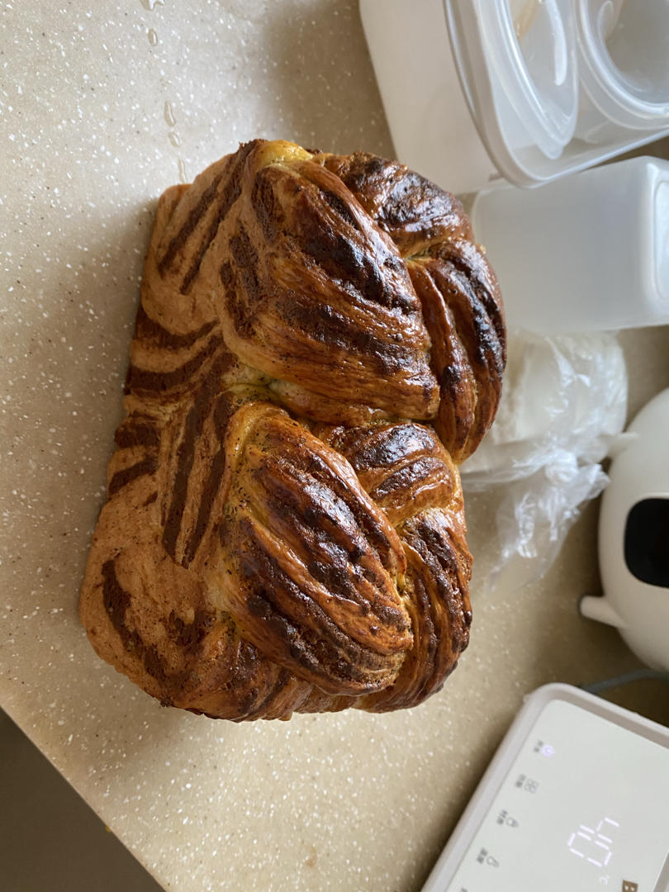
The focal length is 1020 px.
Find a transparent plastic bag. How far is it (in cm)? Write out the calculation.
Location: (549, 443)
Edge pixels: (492, 585), (581, 335)
Apparent size = √((581 − 492)² + (585 − 335)²) = 265 px
Physical size ≈ 13.5 cm
Distance from the camera = focal length × physical size ÷ apparent size = 1020 × 13.5 ÷ 265 = 52.0 cm
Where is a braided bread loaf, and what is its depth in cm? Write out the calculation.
Location: (299, 438)
Edge pixels: (254, 715), (343, 158)
Apparent size = √((343 − 254)² + (715 − 158)²) = 564 px
Physical size ≈ 17.9 cm
Distance from the camera = focal length × physical size ÷ apparent size = 1020 × 17.9 ÷ 564 = 32.4 cm
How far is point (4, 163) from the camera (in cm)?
34.7
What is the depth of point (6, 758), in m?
0.408
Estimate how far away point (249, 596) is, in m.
0.301
